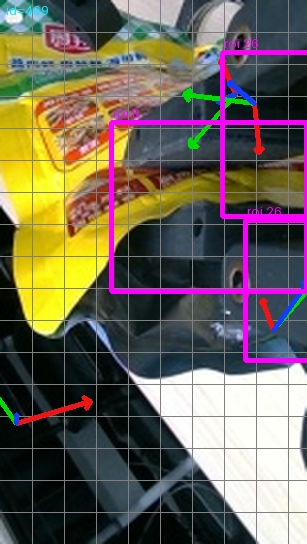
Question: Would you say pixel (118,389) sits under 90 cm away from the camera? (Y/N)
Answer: N.

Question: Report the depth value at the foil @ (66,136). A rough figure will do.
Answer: Approx. 15 cm.

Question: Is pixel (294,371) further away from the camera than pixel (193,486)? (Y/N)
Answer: N.

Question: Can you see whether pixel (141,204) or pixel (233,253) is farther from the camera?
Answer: Pixel (141,204).

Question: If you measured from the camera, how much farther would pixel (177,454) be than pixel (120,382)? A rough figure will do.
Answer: Approx. 55 cm.

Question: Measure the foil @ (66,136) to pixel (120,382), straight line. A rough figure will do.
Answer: Approx. 126 cm.

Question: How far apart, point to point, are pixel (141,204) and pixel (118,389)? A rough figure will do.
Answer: Approx. 133 cm.

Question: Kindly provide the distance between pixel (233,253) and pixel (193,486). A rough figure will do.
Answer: Approx. 203 cm.

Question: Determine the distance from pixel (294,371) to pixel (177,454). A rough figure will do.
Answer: Approx. 161 cm.

